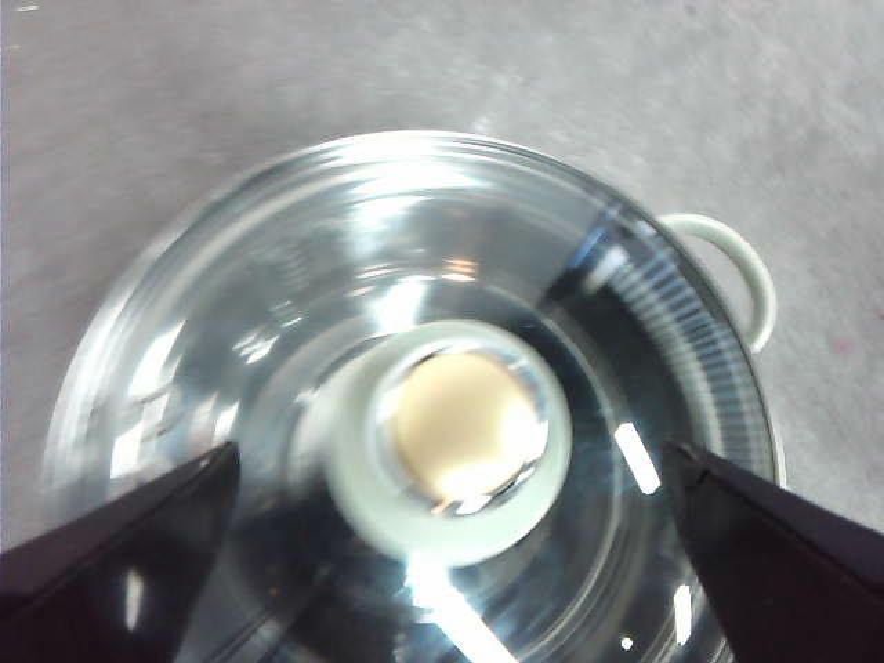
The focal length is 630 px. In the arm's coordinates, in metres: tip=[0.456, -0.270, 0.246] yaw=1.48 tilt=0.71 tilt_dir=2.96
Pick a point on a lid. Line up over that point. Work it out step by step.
Lid: at (449, 346)
Spot straight below the gripper: (441, 480)
Offset right in the image ≈ 0.001 m
Offset up in the image ≈ 0.039 m
Image right, in the arm's axes = (cos(yaw), sin(yaw)) = (cos(1.48), sin(1.48)) = (0.091, 0.996)
Image up, in the arm's axes = (-sin(yaw), cos(yaw)) = (-0.996, 0.091)
Move = offset right * image right + offset up * image up = 0.001 * (0.091, 0.996) + 0.039 * (-0.996, 0.091) = (-0.039, 0.005) m
Goal = tip + move = (0.456, -0.270) + (-0.039, 0.005) = (0.417, -0.265) m
Length of the move = sqrt((-0.039)^2 + 0.005^2) = 0.039 m
Lined up before moving (within 0.02 m)? 0.039 >= 0.02, so no
